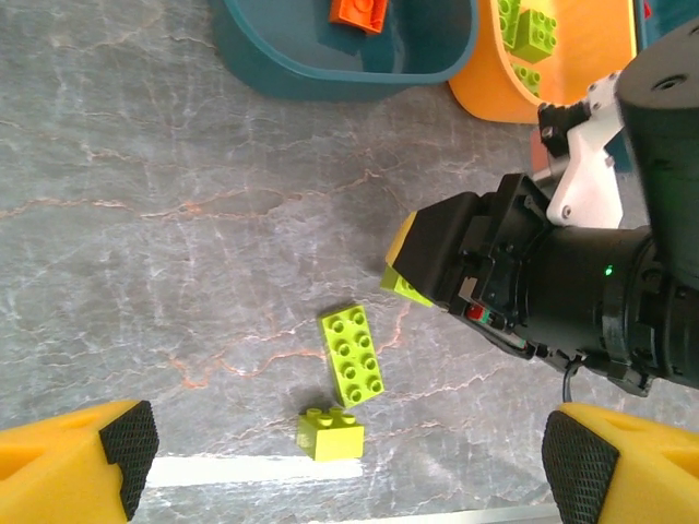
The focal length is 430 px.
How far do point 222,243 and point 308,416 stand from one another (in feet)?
0.396

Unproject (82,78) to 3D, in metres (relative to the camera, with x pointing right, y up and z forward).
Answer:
(-0.139, 0.098, 0.225)

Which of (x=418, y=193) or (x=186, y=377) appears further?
(x=418, y=193)

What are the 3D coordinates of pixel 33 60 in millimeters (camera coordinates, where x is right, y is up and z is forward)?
(-157, 102, 215)

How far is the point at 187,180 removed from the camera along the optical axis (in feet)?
0.816

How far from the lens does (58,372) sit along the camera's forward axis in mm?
218

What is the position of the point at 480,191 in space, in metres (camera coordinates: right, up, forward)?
(0.113, 0.059, 0.356)

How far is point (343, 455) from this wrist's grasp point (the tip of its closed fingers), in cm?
18.3

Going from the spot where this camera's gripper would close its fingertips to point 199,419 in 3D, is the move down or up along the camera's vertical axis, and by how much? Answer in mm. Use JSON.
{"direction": "down", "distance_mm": 57}

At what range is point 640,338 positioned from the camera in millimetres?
151

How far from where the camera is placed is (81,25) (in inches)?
8.87

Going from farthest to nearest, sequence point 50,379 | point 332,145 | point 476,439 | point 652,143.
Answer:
point 476,439 > point 332,145 > point 50,379 > point 652,143

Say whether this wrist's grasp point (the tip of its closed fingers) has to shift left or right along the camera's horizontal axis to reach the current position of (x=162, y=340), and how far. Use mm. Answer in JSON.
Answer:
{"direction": "left", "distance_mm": 104}

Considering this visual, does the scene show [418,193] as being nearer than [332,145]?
No

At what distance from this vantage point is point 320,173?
0.947 ft

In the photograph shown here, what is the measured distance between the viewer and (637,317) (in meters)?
0.151

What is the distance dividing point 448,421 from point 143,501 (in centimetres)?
21.7

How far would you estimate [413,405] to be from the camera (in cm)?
32.0

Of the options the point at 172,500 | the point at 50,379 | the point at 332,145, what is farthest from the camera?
the point at 332,145

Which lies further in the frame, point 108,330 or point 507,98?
point 507,98

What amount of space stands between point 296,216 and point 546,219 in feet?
0.494

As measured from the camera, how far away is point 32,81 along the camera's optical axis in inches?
8.46

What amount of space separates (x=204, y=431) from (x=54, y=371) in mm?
86

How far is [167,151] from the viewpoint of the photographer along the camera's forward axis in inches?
9.61

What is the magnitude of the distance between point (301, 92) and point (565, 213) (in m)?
0.156

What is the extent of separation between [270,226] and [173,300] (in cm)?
7.3

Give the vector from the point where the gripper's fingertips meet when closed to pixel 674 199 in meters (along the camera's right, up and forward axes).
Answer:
(0.083, 0.051, 0.015)
